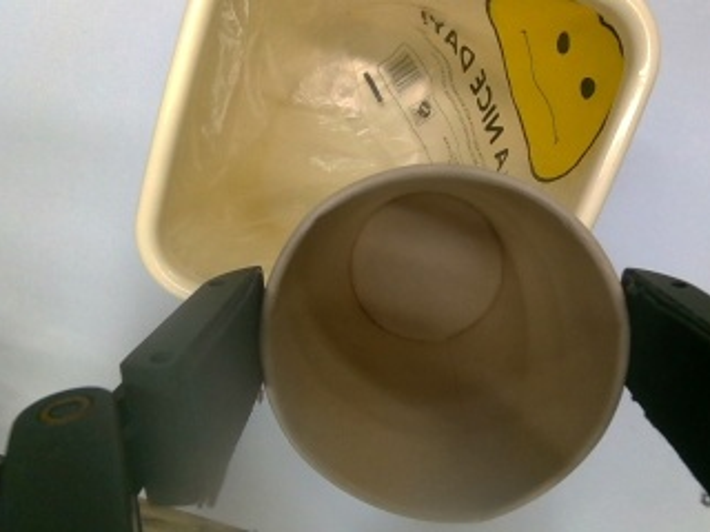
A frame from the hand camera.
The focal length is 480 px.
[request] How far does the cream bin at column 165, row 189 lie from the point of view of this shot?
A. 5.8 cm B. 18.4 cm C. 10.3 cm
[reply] B
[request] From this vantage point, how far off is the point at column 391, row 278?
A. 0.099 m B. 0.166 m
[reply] B
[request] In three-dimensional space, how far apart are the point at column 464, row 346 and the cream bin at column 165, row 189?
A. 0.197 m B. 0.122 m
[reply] B
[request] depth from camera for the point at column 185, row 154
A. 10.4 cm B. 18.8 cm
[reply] B
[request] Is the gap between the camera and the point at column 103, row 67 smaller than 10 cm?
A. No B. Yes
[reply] A
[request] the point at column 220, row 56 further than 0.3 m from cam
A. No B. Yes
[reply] A
